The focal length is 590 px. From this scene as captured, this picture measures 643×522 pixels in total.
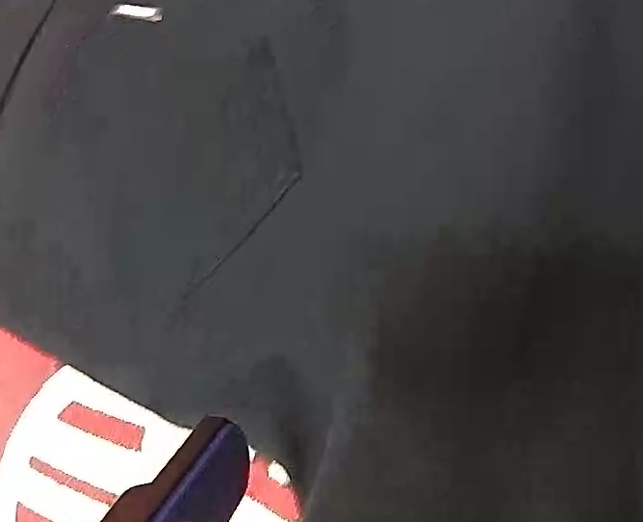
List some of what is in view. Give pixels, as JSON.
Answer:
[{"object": "pants", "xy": [534, 269]}]

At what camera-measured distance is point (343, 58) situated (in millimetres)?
211

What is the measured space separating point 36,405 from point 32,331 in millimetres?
32

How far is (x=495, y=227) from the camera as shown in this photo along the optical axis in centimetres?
17.8

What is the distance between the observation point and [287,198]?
0.681 ft

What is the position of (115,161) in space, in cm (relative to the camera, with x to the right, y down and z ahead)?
(-8.9, -4.0, 23.9)

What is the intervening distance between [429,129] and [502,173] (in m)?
0.029

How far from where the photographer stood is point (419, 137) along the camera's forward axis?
0.630 ft

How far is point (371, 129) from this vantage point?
201mm

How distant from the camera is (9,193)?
0.853 feet

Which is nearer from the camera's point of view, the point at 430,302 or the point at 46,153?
the point at 430,302

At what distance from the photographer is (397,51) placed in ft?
0.662

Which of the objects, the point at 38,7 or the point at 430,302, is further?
the point at 38,7

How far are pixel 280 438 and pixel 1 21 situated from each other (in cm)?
27.9

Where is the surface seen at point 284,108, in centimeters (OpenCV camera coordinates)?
(-1.5, -5.6, 21.6)

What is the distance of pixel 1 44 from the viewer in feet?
0.935

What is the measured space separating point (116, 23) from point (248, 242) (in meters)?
0.136
